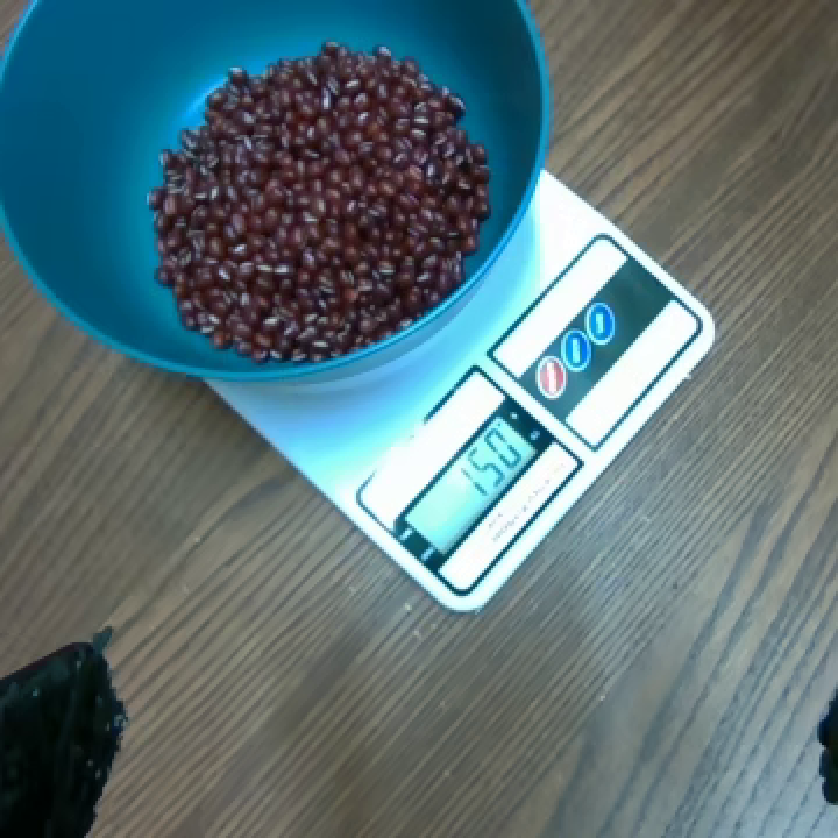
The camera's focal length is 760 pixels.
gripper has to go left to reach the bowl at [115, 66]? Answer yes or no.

Yes.

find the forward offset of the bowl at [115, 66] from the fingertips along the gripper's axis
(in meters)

0.215 meters.

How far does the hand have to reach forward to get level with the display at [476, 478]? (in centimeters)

17.3 centimeters.

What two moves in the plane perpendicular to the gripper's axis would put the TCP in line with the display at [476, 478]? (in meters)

Left 0.004 meters and down 0.071 meters.

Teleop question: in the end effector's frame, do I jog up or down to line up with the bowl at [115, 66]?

Up.

